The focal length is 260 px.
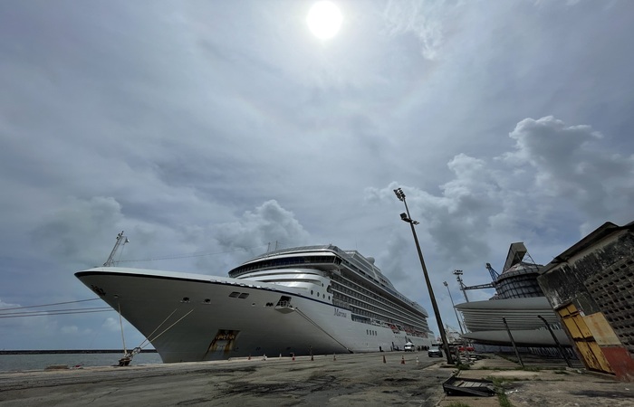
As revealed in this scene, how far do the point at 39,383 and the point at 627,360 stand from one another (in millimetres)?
17566

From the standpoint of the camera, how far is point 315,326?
27.8m

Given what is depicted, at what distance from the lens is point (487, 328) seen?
2884 centimetres

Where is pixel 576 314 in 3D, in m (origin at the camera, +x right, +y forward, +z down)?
(8.71, 8.77, 3.72)

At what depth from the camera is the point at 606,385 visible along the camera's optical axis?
6.48 meters

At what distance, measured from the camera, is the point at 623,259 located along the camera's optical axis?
6.08 metres

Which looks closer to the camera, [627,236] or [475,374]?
[627,236]

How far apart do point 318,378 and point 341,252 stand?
103 ft

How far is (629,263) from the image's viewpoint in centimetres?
594

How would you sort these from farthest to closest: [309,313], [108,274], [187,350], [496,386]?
[309,313]
[187,350]
[108,274]
[496,386]

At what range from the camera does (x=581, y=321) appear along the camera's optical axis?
8.61 m

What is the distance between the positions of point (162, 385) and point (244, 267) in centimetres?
2908

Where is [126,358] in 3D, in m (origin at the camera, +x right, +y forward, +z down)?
(-12.23, 16.78, 9.97)

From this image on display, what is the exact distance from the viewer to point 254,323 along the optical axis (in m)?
23.4

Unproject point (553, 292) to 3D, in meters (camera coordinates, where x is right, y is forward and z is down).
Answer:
(8.87, 9.80, 3.34)

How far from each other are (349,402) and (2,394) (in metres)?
8.94

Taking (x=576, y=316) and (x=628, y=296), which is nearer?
(x=628, y=296)

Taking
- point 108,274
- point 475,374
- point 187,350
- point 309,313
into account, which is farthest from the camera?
point 309,313

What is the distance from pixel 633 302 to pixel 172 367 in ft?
64.9

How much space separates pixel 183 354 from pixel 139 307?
5.53 metres

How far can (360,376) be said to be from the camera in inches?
430

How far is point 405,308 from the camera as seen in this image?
66.8 metres

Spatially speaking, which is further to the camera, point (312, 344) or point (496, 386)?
point (312, 344)
